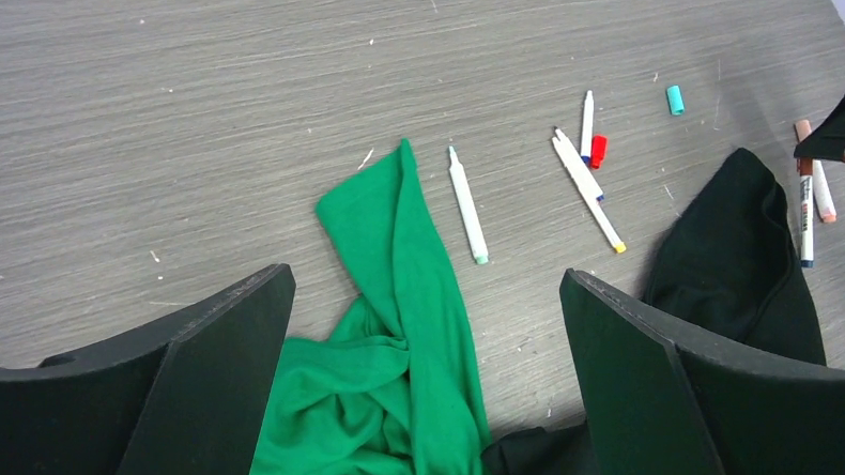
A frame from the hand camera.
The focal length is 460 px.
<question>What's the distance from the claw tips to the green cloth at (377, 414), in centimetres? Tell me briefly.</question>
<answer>Something like 21.8 cm.</answer>
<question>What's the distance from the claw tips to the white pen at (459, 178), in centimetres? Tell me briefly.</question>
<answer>Something like 27.9 cm.</answer>
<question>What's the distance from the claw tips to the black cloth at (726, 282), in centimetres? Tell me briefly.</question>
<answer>Something like 41.0 cm.</answer>
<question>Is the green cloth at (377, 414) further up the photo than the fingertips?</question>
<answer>No.</answer>
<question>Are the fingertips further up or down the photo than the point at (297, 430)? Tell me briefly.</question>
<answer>The fingertips are further up in the photo.</answer>
